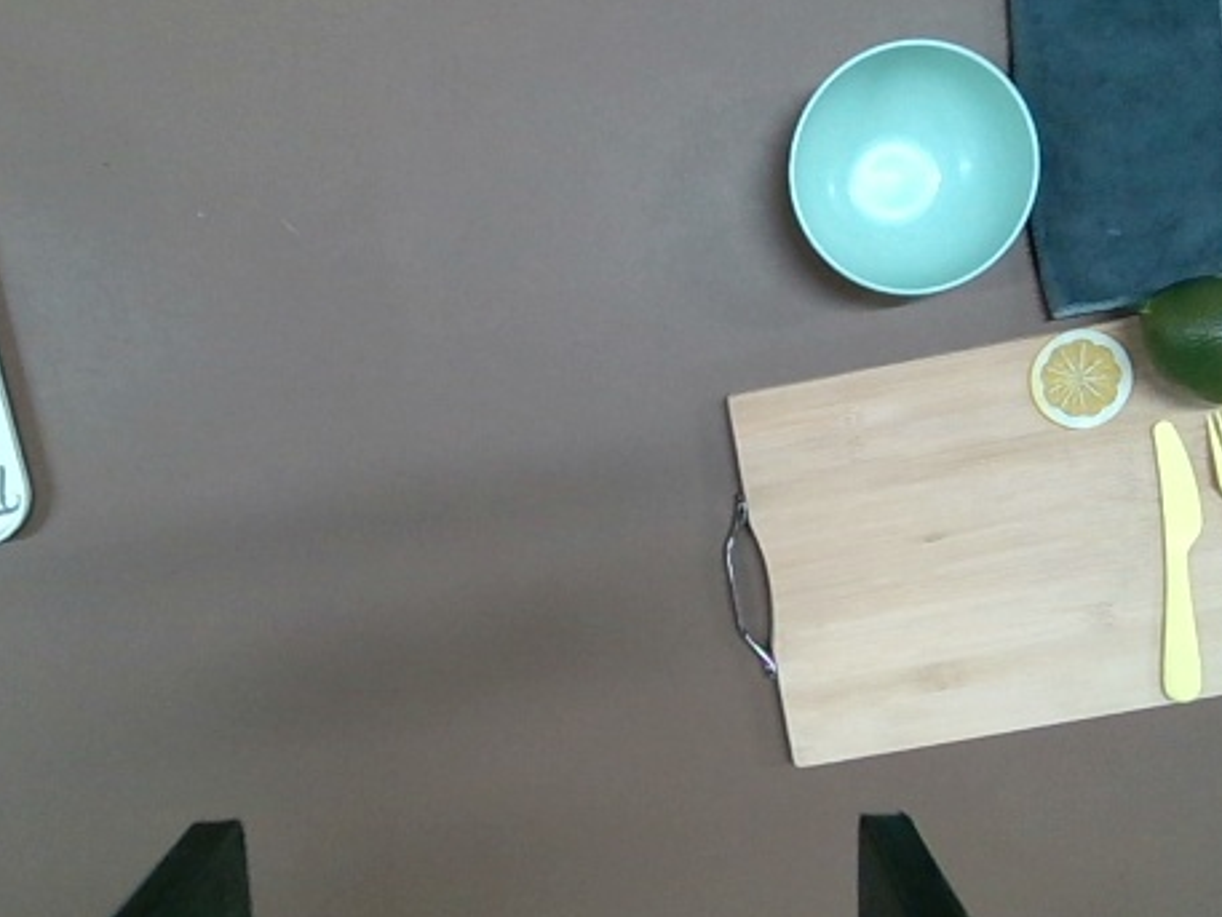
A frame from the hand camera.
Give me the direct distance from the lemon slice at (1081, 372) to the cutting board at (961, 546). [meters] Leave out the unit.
0.123
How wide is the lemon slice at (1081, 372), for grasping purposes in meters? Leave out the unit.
0.058
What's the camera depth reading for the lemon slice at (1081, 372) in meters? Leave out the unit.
0.602
